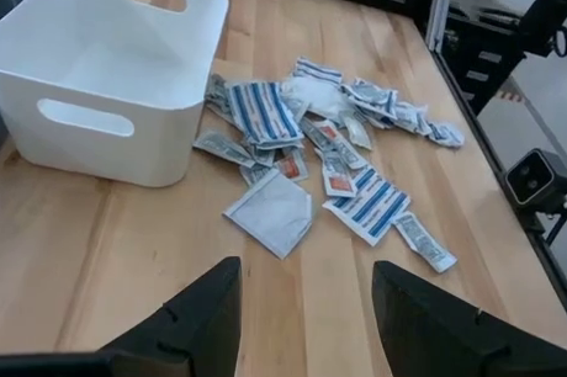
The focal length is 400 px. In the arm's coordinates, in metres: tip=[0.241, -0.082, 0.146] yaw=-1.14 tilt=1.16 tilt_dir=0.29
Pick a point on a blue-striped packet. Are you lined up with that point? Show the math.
Blue-striped packet: pixel (265, 121)
Spot straight below the gripper: below the image
Offset right in the image: about 0.011 m
Offset up in the image: about 0.242 m
Image right, in the arm's axes = (cos(yaw), sin(yaw)) = (cos(-1.14), sin(-1.14)) = (0.418, -0.909)
Image up, in the arm's axes = (-sin(yaw), cos(yaw)) = (0.909, 0.418)
Move = offset right * image right + offset up * image up = 0.011 * (0.418, -0.909) + 0.242 * (0.909, 0.418) = (0.225, 0.091) m
Goal = tip + move = (0.241, -0.082) + (0.225, 0.091) = (0.466, 0.009) m
Length of the move = sqrt(0.225^2 + 0.091^2) = 0.243 m
Lined up (within 0.02 m)? 0.243 >= 0.02, so no
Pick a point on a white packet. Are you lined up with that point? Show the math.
White packet: pixel (422, 242)
Spot straight below the gripper: below the image
Offset right in the image: about 0.154 m
Offset up in the image: about 0.151 m
Image right, in the arm's axes = (cos(yaw), sin(yaw)) = (cos(-1.14), sin(-1.14)) = (0.418, -0.909)
Image up, in the arm's axes = (-sin(yaw), cos(yaw)) = (0.909, 0.418)
Move = offset right * image right + offset up * image up = 0.154 * (0.418, -0.909) + 0.151 * (0.909, 0.418) = (0.202, -0.077) m
Goal = tip + move = (0.241, -0.082) + (0.202, -0.077) = (0.443, -0.159) m
Length of the move = sqrt(0.202^2 + (-0.077)^2) = 0.216 m
Lined up (within 0.02 m)? 0.216 >= 0.02, so no
